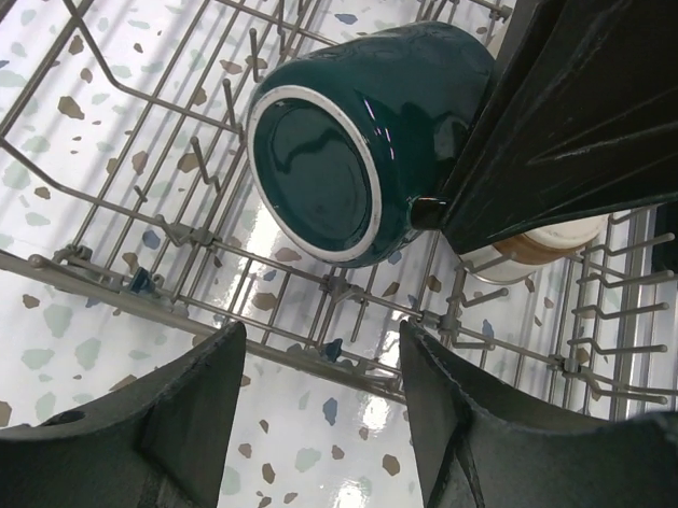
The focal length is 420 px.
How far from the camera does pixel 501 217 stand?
132 millimetres

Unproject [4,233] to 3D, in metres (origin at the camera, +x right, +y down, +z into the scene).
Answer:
(-0.243, -0.015, 0.307)

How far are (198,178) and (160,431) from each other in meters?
0.291

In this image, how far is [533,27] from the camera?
105 mm

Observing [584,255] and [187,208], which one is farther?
[584,255]

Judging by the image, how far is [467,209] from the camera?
132 millimetres

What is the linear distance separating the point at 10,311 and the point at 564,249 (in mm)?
367

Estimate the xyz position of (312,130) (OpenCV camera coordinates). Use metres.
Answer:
(-0.010, -0.045, 0.153)

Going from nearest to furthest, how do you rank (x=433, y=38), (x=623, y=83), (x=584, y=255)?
(x=623, y=83)
(x=433, y=38)
(x=584, y=255)

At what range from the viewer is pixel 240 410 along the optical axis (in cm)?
30.4

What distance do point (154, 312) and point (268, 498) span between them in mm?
200

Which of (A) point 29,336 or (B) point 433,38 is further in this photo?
(A) point 29,336

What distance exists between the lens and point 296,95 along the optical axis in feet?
0.476

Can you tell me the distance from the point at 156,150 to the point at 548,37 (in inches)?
12.30

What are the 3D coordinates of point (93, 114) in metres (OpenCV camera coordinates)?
(-0.198, -0.113, 0.340)

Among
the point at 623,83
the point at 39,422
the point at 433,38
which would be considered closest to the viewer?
the point at 623,83

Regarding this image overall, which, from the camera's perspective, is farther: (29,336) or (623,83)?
(29,336)

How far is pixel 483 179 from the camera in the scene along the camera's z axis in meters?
0.125

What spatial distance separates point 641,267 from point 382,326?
0.265m

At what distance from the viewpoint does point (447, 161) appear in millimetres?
150

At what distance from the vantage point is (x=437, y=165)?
0.147 m

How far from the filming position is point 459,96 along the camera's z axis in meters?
0.159

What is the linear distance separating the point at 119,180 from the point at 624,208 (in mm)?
334
